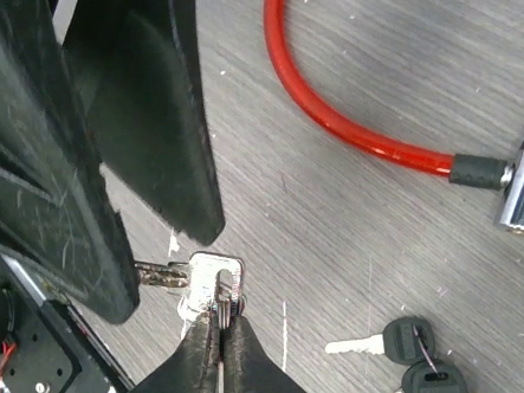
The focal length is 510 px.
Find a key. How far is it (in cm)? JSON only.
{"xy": [405, 341], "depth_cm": 28.6}
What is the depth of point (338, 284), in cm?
31.3
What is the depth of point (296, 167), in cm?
33.2
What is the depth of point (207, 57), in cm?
37.1
